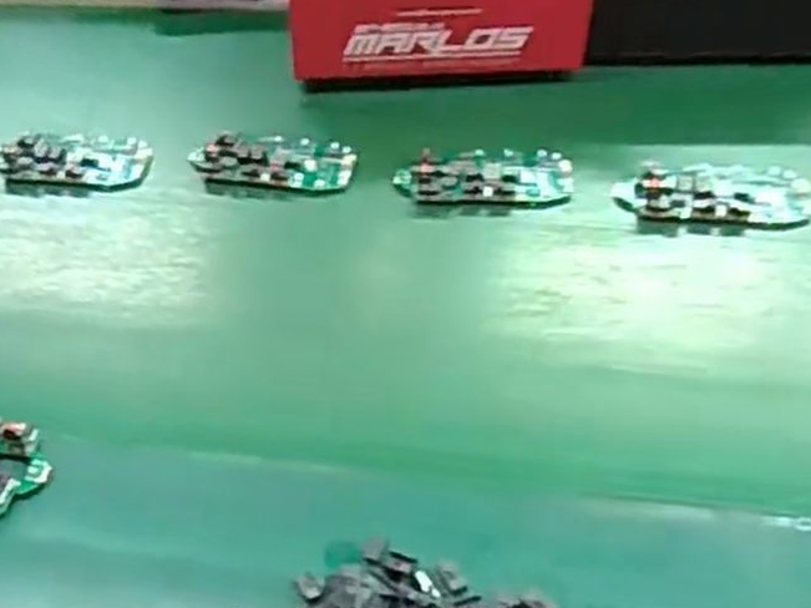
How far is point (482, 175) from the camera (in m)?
0.569
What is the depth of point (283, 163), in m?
0.598
